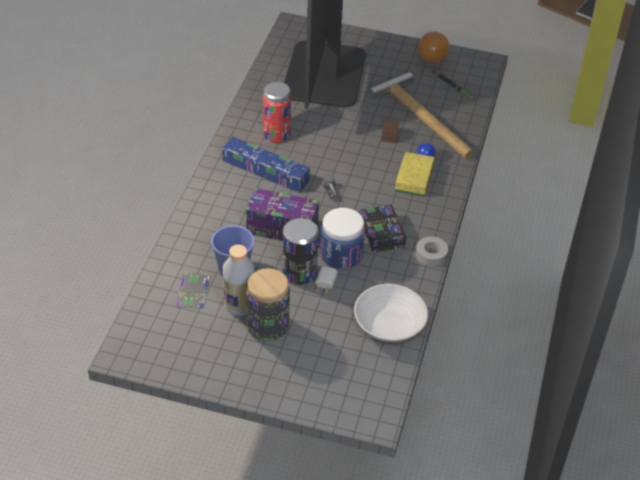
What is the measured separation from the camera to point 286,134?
8.263 ft

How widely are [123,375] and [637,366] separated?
1520 millimetres

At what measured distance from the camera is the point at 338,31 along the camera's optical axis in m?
2.578

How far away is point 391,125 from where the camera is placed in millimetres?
2536

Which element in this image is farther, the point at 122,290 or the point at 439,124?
the point at 122,290

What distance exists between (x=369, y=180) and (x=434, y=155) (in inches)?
6.02

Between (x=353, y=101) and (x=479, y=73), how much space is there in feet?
1.056

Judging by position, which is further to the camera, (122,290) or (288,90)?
(122,290)

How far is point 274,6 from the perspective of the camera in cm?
412.1

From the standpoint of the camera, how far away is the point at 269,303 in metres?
2.074

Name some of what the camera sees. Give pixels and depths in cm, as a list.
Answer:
- bottle (236,280): 211.9 cm
- block (390,132): 252.4 cm

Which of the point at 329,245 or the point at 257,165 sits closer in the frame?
the point at 329,245

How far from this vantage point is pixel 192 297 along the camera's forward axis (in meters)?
2.215

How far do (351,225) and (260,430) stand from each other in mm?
833

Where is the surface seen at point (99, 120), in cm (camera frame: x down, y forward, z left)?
(-37.3, 366.2, 68.8)

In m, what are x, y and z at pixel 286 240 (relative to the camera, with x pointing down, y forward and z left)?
(0.001, 2.173, 0.062)

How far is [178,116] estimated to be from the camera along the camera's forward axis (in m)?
3.688

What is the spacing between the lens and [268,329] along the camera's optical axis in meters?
2.119
